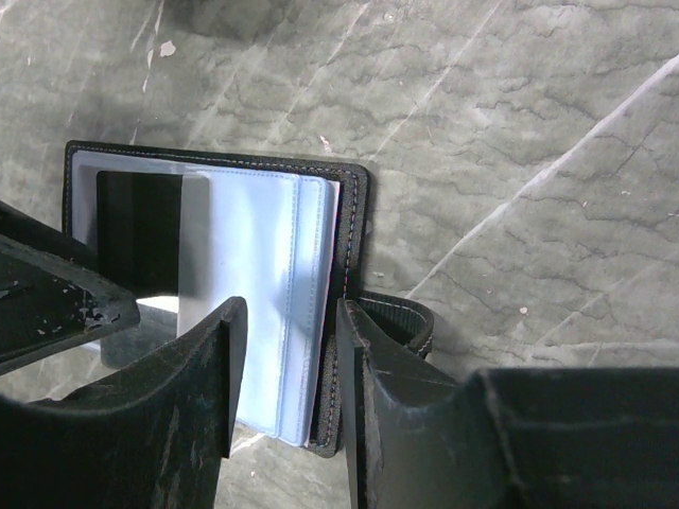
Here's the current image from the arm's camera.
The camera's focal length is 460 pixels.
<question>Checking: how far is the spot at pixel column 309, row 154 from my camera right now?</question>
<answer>0.159 metres.</answer>
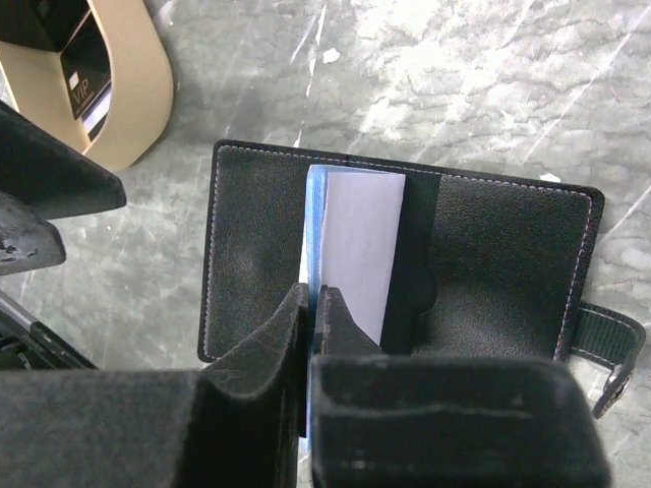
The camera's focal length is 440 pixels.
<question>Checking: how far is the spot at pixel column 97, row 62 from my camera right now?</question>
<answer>0.286 metres.</answer>
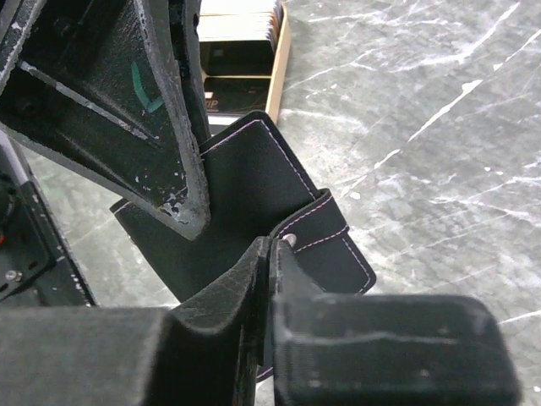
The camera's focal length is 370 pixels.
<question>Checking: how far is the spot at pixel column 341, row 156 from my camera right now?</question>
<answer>0.360 metres.</answer>
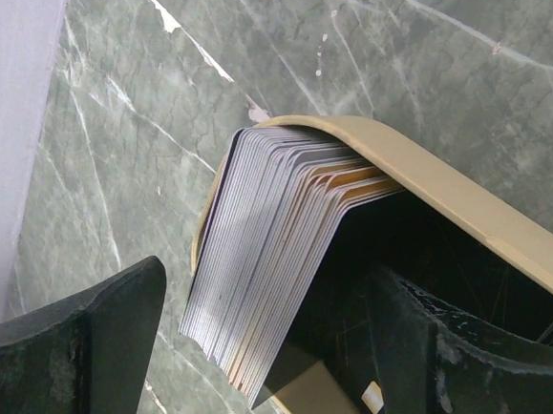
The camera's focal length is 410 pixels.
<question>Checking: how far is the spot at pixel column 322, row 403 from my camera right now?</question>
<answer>0.161 metres.</answer>
